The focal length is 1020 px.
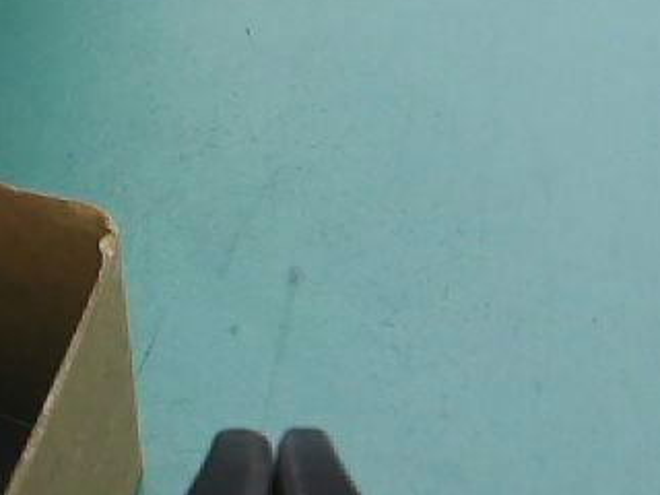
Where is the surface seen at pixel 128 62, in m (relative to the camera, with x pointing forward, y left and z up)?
(0.498, 0.100, 0.092)

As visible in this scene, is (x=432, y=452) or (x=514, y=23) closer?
(x=432, y=452)

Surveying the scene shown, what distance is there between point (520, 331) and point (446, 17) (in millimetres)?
185

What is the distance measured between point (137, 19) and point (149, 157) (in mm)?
87

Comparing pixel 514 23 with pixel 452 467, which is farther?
pixel 514 23

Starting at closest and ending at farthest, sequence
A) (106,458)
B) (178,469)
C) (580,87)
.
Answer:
(106,458), (178,469), (580,87)

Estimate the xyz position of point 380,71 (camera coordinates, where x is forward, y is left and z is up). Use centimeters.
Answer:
(51.7, -2.5, 8.9)

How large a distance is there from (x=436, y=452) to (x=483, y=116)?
0.179 meters

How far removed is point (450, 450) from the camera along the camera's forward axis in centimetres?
41.5

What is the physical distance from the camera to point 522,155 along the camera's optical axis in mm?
500

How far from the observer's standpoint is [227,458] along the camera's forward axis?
10.8 centimetres

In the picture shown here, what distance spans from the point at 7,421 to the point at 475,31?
1.013ft

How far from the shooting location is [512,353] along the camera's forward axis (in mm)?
442

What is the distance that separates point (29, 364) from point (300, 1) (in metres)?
0.276

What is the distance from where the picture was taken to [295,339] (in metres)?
0.431

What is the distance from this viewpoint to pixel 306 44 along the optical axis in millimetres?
520

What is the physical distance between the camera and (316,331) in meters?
0.435

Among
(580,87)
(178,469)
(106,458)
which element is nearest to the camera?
(106,458)

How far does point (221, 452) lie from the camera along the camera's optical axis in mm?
111

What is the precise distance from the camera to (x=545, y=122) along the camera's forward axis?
513 millimetres

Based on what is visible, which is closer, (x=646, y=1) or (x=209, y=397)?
(x=209, y=397)

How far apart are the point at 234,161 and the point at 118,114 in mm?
61

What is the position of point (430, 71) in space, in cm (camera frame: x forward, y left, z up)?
(52.1, -5.0, 9.0)
